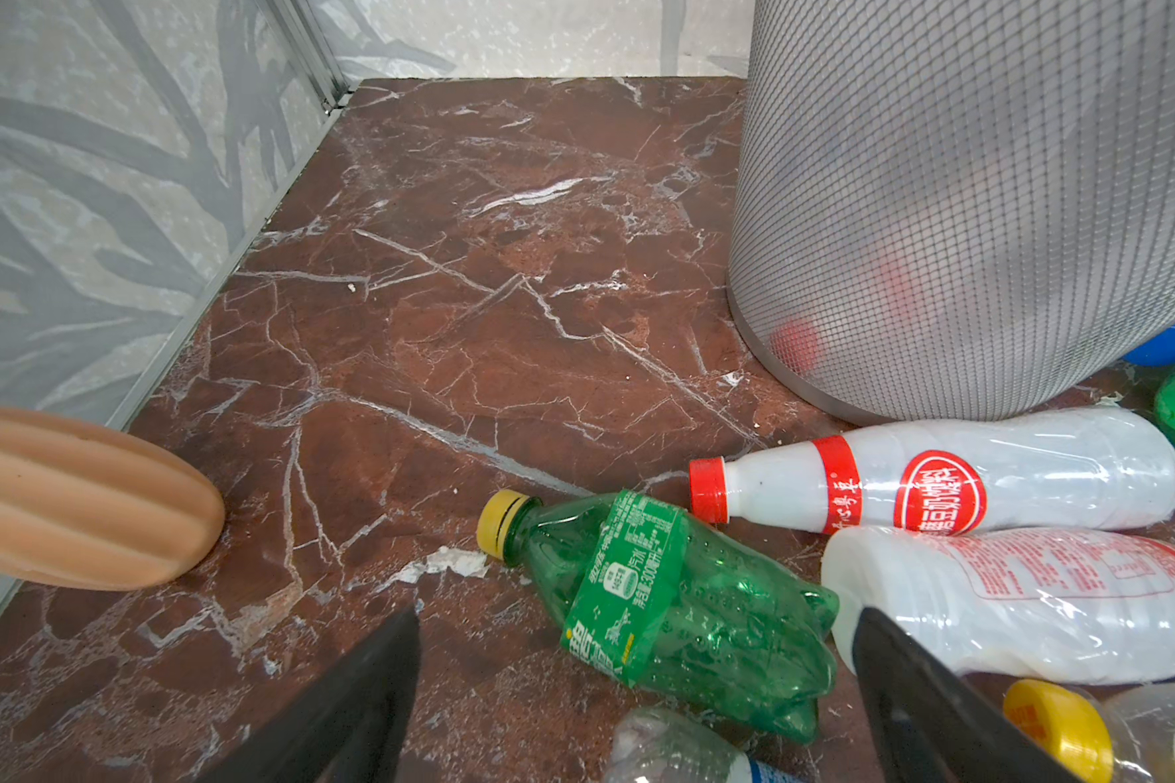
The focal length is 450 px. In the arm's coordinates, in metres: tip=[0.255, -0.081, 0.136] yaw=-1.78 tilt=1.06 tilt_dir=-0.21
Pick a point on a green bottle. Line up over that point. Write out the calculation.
Green bottle: at (683, 612)
Where the gripper would land: (630, 673)
Offset right in the picture ≈ 0.022 m
Offset up in the picture ≈ 0.019 m
Picture right, in the arm's axes = (cos(yaw), sin(yaw)) = (cos(-1.78), sin(-1.78)) = (-0.208, -0.978)
Picture up, in the arm's axes = (-sin(yaw), cos(yaw)) = (0.978, -0.208)
Move = offset right × picture right + offset up × picture up = 0.022 × (-0.208, -0.978) + 0.019 × (0.978, -0.208) = (0.014, -0.025) m
New position = tip + move = (0.255, -0.081) + (0.014, -0.025) = (0.269, -0.106) m
Distance to move = √(0.014² + (-0.025)²) = 0.029 m
Lined up to begin with (within 0.02 m)? 0.029 ≥ 0.02, so no
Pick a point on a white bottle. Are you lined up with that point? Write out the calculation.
White bottle: at (1058, 604)
Where the gripper would land: (630, 673)
Offset right in the picture ≈ 0.156 m
Offset up in the picture ≈ 0.017 m
Picture right, in the arm's axes = (cos(yaw), sin(yaw)) = (cos(-1.78), sin(-1.78)) = (-0.208, -0.978)
Picture up, in the arm's axes = (-sin(yaw), cos(yaw)) = (0.978, -0.208)
Move = offset right × picture right + offset up × picture up = 0.156 × (-0.208, -0.978) + 0.017 × (0.978, -0.208) = (-0.016, -0.156) m
New position = tip + move = (0.255, -0.081) + (-0.016, -0.156) = (0.239, -0.237) m
Distance to move = √((-0.016)² + (-0.156)²) = 0.157 m
Lined up (within 0.02 m)? 0.157 ≥ 0.02, so no
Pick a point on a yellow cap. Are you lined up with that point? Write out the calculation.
Yellow cap: at (1054, 715)
Where the gripper would land: (630, 673)
Offset right in the picture ≈ 0.149 m
Offset up in the picture ≈ -0.013 m
Picture right, in the arm's axes = (cos(yaw), sin(yaw)) = (cos(-1.78), sin(-1.78)) = (-0.208, -0.978)
Picture up, in the arm's axes = (-sin(yaw), cos(yaw)) = (0.978, -0.208)
Move = offset right × picture right + offset up × picture up = 0.149 × (-0.208, -0.978) + (-0.013) × (0.978, -0.208) = (-0.044, -0.143) m
New position = tip + move = (0.255, -0.081) + (-0.044, -0.143) = (0.211, -0.224) m
Distance to move = √((-0.044)² + (-0.143)²) = 0.150 m
Lined up (within 0.02 m)? 0.150 ≥ 0.02, so no
